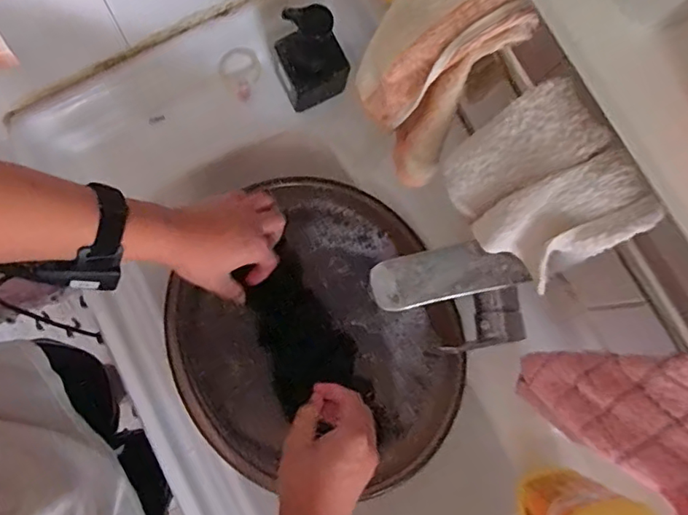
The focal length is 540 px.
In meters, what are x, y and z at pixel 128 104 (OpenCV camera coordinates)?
(-0.256, -0.182, 0.615)

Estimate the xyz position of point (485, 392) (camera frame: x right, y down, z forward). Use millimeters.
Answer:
(154, 152, 640)

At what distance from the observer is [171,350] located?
53.8 centimetres

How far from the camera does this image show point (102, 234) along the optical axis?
40.2 cm

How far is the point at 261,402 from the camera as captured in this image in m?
0.596

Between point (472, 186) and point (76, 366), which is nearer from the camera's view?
point (472, 186)

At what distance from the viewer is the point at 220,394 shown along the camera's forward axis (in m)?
0.591

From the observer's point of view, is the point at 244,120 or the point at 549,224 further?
the point at 244,120

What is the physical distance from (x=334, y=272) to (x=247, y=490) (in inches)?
9.94

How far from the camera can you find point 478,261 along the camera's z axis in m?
0.417

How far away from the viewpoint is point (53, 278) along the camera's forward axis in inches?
17.04

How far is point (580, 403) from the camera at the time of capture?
17.04 inches

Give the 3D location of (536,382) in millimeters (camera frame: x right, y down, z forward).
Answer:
(156, 104, 479)

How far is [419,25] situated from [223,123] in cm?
33.8

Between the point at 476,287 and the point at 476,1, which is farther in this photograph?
the point at 476,287

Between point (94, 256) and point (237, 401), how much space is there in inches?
10.19

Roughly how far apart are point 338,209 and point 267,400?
0.228 m

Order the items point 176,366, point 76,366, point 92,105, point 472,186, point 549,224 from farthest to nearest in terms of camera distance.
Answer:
point 76,366 > point 92,105 > point 176,366 > point 472,186 > point 549,224

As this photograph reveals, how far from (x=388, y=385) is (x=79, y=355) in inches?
19.13

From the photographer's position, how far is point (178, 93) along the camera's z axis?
0.628 metres

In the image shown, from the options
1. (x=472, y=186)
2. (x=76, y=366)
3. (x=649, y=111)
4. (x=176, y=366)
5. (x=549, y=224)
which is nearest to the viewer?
(x=649, y=111)

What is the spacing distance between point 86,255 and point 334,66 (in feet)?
1.063

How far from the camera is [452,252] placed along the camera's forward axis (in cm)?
41.7
